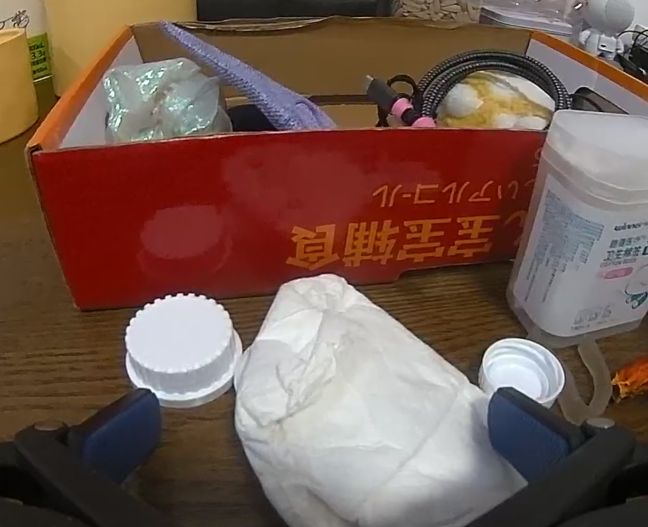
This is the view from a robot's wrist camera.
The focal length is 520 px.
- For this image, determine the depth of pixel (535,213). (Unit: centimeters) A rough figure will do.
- 17cm
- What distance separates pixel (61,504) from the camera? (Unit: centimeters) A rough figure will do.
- 7cm
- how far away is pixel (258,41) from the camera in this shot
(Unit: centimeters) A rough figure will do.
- 35cm
